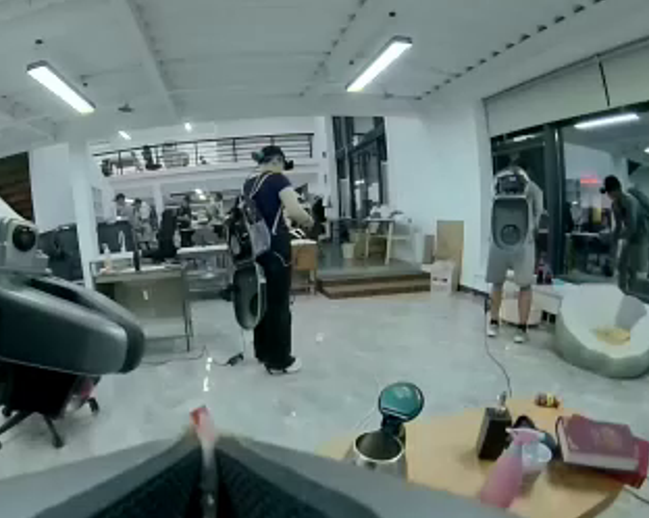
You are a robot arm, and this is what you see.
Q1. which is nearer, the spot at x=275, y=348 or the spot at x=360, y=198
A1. The spot at x=275, y=348.

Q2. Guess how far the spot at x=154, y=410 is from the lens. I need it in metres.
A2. 1.59 meters.

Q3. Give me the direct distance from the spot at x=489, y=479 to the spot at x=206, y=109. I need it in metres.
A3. 4.66 meters.

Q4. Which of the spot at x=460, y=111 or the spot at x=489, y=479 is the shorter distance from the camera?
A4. The spot at x=489, y=479.

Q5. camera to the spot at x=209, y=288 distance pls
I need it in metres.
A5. 4.28 meters.

